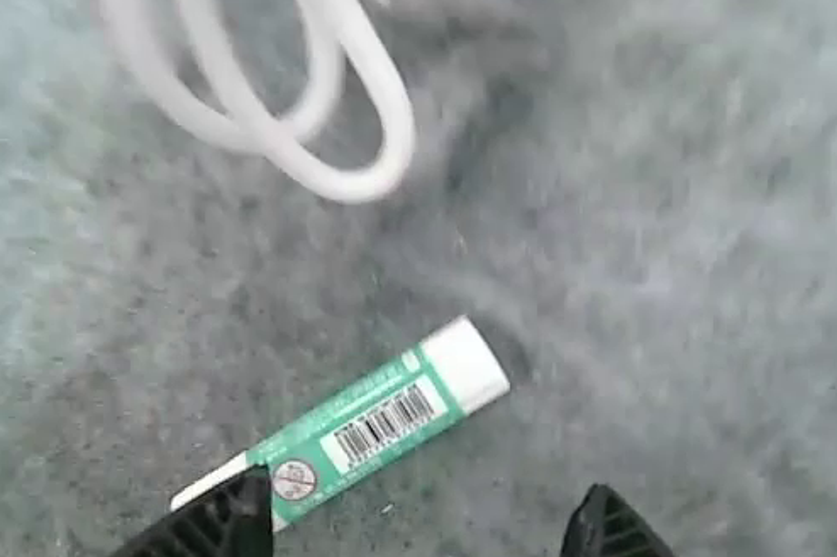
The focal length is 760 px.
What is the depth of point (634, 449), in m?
0.179
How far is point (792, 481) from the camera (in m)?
0.174
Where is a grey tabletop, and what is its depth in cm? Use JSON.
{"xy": [659, 215], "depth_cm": 18.1}
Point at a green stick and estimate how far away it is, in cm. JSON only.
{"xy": [353, 424], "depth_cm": 17.2}
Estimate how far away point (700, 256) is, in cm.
18.0
